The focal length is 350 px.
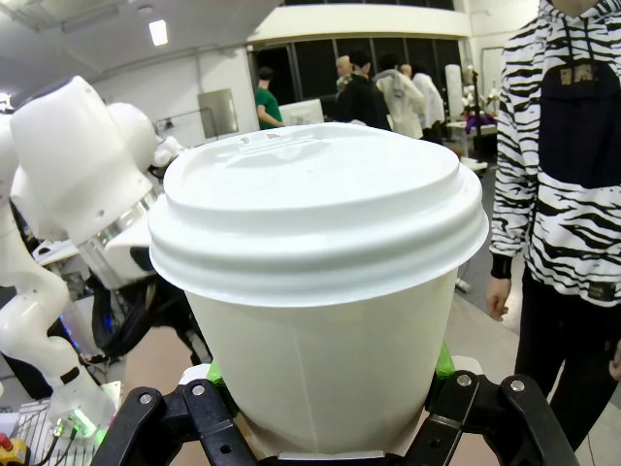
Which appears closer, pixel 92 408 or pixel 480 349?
pixel 92 408

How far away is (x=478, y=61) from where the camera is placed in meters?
6.101

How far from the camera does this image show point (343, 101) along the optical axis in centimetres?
279.8

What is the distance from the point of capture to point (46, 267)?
5.850 feet

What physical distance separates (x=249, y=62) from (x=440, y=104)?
336.4 centimetres

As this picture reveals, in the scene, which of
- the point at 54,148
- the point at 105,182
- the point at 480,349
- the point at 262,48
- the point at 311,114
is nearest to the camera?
the point at 54,148

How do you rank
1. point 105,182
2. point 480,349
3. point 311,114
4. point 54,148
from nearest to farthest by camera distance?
1. point 54,148
2. point 105,182
3. point 480,349
4. point 311,114

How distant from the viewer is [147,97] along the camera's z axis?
5.143 meters

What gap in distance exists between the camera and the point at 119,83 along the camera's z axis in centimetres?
487.5

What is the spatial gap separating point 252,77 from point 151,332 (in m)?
5.789

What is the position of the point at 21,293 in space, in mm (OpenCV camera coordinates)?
(-632, 115, 581)

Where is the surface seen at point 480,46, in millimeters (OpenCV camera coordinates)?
(3481, -3990, 5872)

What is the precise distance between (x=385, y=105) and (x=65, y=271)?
2921 mm

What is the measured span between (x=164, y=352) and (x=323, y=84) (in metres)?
6.199

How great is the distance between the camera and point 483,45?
5785mm

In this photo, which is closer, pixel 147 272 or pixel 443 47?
pixel 147 272

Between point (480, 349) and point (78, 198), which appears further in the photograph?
point (480, 349)

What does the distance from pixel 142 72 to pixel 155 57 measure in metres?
0.333

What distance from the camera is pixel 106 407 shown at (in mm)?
745

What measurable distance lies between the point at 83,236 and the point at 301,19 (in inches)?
257.87

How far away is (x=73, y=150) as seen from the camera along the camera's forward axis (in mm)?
217

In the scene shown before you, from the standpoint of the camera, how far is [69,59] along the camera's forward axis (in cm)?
317.0

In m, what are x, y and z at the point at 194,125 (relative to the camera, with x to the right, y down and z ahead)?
(-1.968, -1.955, 5.564)
